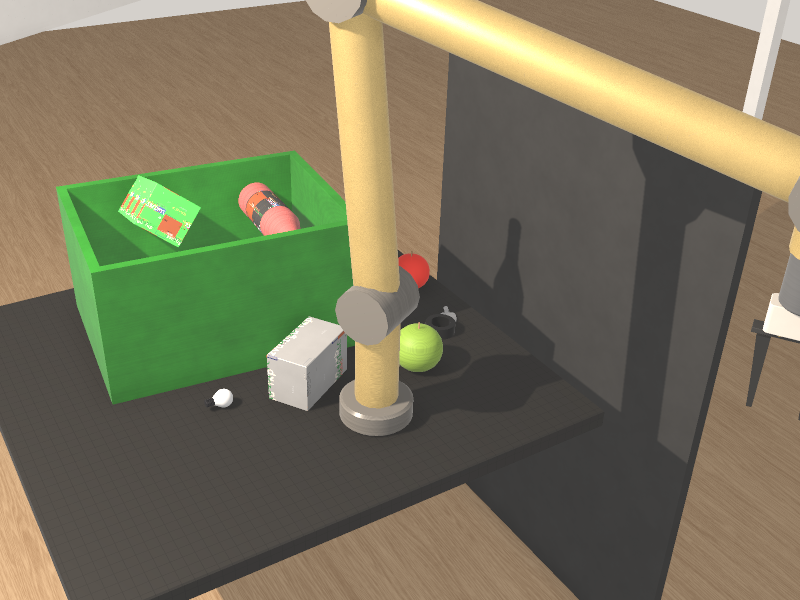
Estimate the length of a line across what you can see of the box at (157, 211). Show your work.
True span ≈ 6.6 cm
Endpoints: (147, 230), (170, 190)
Span in pixels = √((170 − 147)² + (230 − 190)²) = 46 px
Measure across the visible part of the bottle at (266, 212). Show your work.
True span ≈ 5.7 cm
Endpoints: (255, 224), (279, 200)
Span in pixels = √((279 − 255)² + (224 − 200)²) = 34 px
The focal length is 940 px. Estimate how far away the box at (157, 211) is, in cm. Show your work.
Depth = focal length × true span / span in pixels = 940 × 6.6 / 46 = 134.9 cm
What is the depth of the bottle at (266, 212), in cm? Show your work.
Depth = focal length × true span / span in pixels = 940 × 5.7 / 34 = 157.6 cm
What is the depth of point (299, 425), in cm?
133.4
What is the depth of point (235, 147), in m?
4.021
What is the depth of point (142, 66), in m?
4.940
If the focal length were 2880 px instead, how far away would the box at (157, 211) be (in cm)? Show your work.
Depth = focal length × true span / span in pixels = 2880 × 6.6 / 46 = 413.2 cm
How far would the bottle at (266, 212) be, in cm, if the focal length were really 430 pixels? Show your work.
Depth = focal length × true span / span in pixels = 430 × 5.7 / 34 = 72.1 cm
